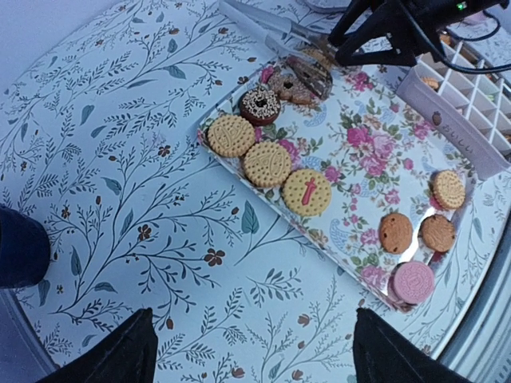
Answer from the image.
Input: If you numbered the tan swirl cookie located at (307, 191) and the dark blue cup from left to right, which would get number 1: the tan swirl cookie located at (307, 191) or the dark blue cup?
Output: the dark blue cup
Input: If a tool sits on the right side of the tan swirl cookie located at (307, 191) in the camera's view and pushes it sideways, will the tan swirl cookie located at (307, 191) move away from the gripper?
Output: no
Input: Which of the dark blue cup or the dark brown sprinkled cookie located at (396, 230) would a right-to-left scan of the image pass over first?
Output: the dark brown sprinkled cookie
